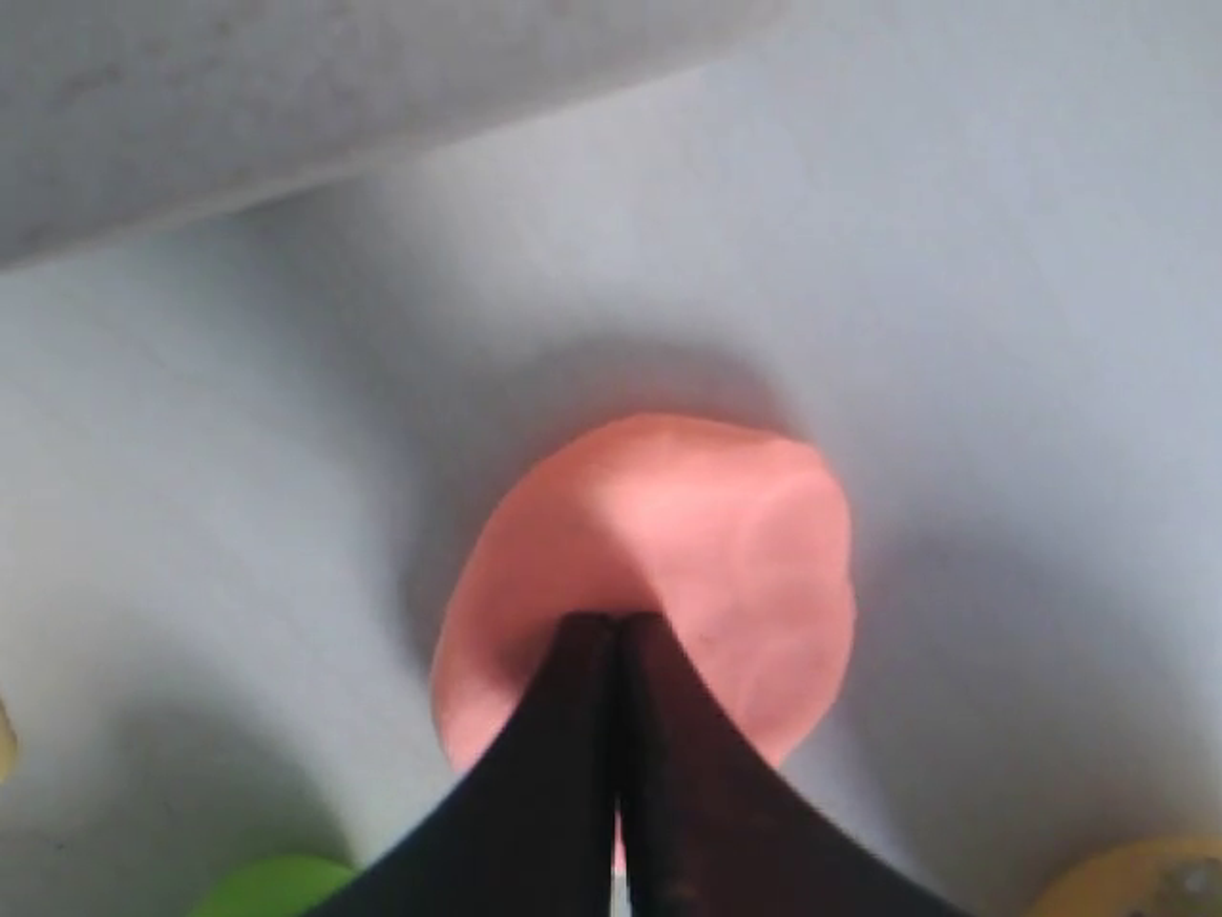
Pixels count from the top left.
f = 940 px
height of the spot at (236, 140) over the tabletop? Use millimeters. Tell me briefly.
Its height is 60 mm.
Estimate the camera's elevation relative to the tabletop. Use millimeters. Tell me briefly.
The camera is at 114 mm.
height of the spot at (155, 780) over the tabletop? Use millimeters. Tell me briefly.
Its height is 0 mm.
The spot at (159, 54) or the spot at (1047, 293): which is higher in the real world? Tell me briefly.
It's the spot at (159, 54).
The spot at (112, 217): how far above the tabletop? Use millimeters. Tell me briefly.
It's 60 mm up.
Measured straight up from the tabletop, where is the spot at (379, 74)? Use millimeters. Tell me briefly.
Its height is 60 mm.
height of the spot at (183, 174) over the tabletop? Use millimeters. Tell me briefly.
It's 60 mm up.
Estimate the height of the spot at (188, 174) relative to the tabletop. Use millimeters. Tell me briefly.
It's 60 mm up.
